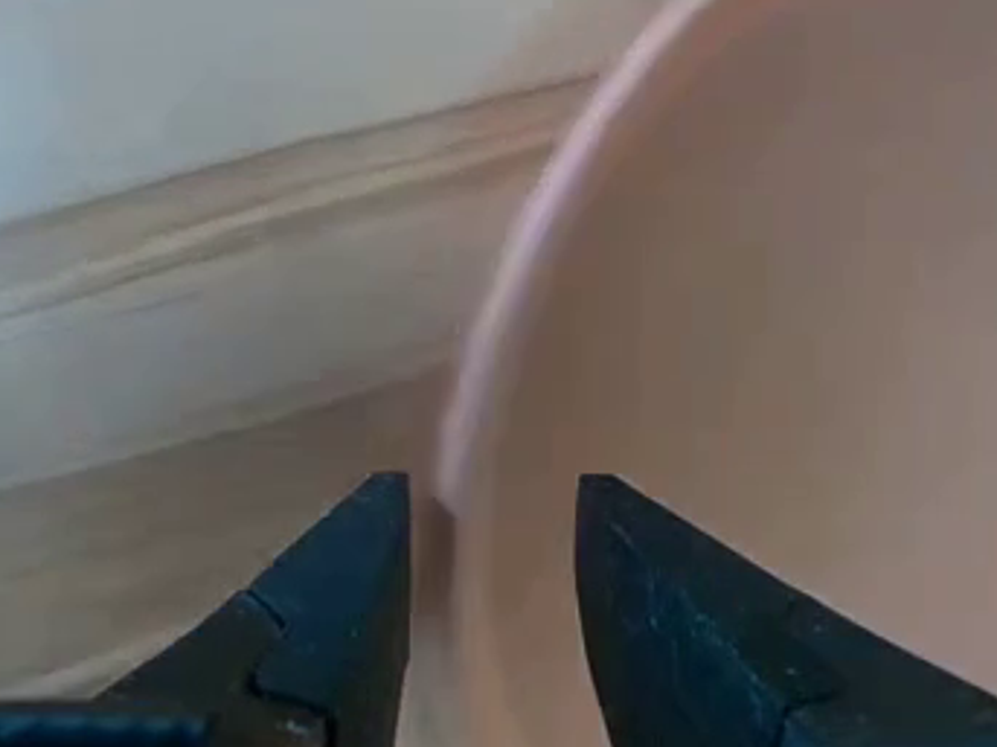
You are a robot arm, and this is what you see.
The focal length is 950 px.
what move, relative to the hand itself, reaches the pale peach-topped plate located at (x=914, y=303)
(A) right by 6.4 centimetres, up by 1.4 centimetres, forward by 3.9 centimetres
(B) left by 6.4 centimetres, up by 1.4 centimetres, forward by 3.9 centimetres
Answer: A
